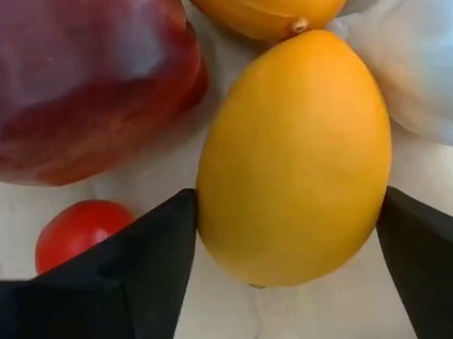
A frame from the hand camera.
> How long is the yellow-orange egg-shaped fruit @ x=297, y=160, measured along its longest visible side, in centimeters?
Around 7.5 cm, longest side.
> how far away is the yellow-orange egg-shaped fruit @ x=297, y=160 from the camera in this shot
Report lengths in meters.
0.088 m, roughly.
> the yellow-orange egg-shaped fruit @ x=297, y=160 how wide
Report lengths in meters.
Maybe 0.052 m.
